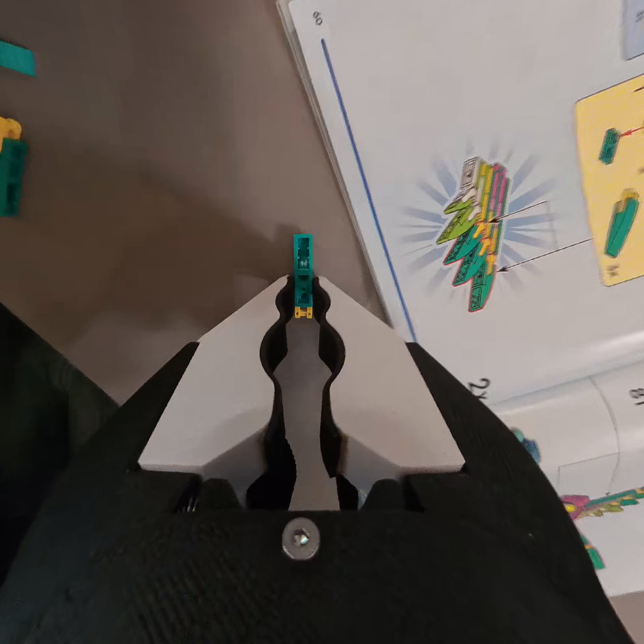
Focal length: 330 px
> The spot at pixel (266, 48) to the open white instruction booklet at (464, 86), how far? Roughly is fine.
0.08 metres
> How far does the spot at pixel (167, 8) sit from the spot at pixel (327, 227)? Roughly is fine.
0.10 metres
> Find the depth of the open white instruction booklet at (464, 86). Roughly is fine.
0.12 metres
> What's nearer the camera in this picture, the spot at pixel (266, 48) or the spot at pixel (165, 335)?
the spot at pixel (266, 48)
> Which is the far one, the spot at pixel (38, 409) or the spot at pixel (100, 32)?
the spot at pixel (38, 409)
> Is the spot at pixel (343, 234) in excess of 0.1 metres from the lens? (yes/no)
yes
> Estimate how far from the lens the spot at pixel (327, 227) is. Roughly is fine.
0.15 metres
